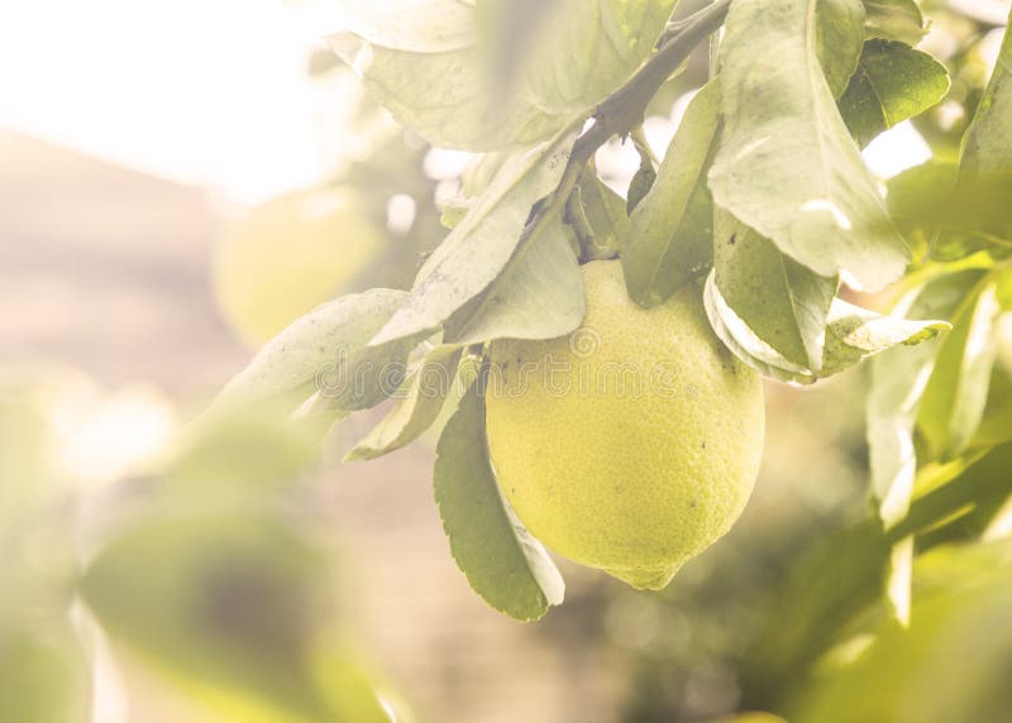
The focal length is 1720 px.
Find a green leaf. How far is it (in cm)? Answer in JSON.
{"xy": [838, 346], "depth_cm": 41.1}
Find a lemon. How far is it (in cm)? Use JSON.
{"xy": [625, 432], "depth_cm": 43.2}
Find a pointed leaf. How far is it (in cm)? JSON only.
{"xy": [488, 521], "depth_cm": 45.8}
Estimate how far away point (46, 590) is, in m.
0.24
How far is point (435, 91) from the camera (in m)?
0.41
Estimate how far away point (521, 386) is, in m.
0.44
